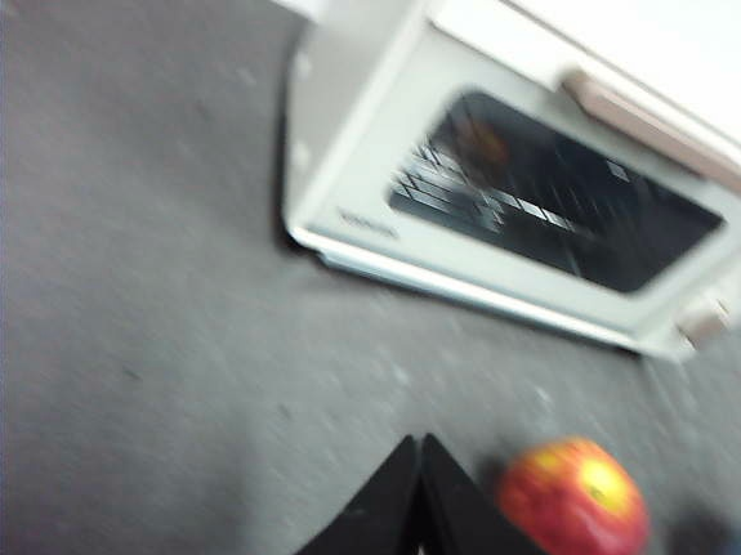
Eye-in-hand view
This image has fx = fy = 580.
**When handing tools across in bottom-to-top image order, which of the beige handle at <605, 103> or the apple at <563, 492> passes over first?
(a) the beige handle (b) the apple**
b

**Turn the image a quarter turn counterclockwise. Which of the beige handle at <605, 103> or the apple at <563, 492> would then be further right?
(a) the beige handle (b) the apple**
b

